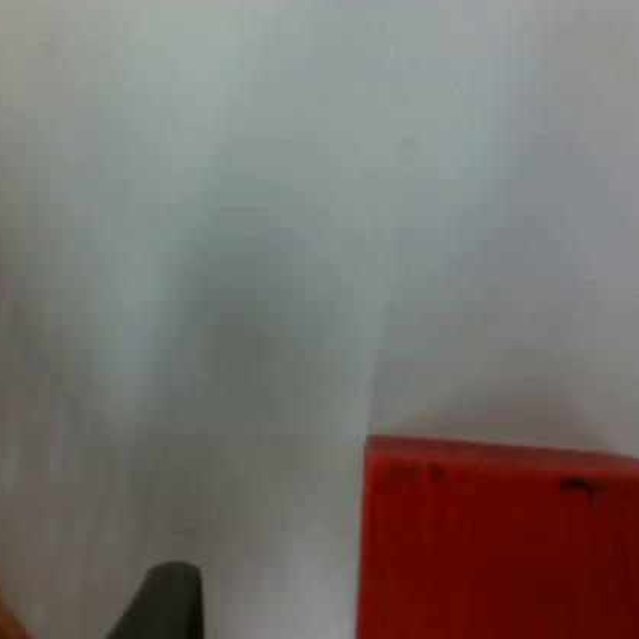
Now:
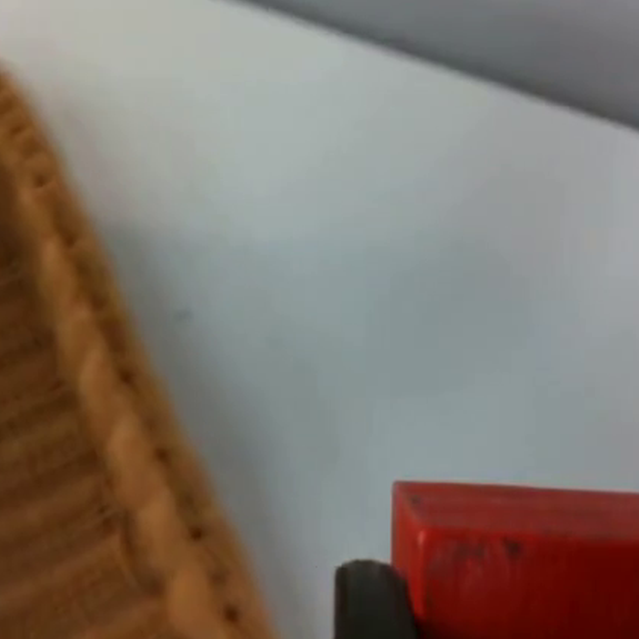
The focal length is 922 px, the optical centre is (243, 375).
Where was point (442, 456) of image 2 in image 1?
[424, 307]
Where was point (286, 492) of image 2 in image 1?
[154, 406]
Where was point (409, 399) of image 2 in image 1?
[355, 211]
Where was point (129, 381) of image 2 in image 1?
out of view
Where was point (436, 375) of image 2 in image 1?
[402, 158]
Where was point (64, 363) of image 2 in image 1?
out of view
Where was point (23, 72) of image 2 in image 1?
out of view
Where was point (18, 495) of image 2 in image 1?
out of view
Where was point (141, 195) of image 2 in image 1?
out of view
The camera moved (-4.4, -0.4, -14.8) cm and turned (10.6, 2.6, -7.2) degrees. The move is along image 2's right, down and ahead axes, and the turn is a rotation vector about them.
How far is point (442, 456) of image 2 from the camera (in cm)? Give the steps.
Same point in image 1: (424, 307)
Lens distortion: small
Corrected for the turn = (424, 307) rotated by (-10.6, -2.6, 7.2) degrees = (378, 498)
Shift in x = 378 - 442 = -64 px
Pixels from centre = 378 - 243 = 135 px
Depth = (focal length * move right - pixels from centre * move ahead) / shift = (922 * (-4.4) - 135 * (-14.8)) / (-64) = (-4056.8 - (-1998)) / (-64) = -2058.8 / (-64) = 32.2 cm
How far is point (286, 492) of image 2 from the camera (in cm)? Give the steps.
Same point in image 1: (154, 406)
Lens distortion: small
Corrected for the turn = (154, 406) rotated by (-10.6, -2.6, 7.2) degrees = (95, 565)
Shift in x = 95 - 286 = -191 px
Pixels from centre = 95 - 243 = -148 px
Depth = (focal length * move right - pixels from centre * move ahead) / shift = (922 * (-4.4) - (-148) * (-14.8)) / (-191) = (-4056.8 - 2190.4) / (-191) = -6247.2 / (-191) = 32.7 cm
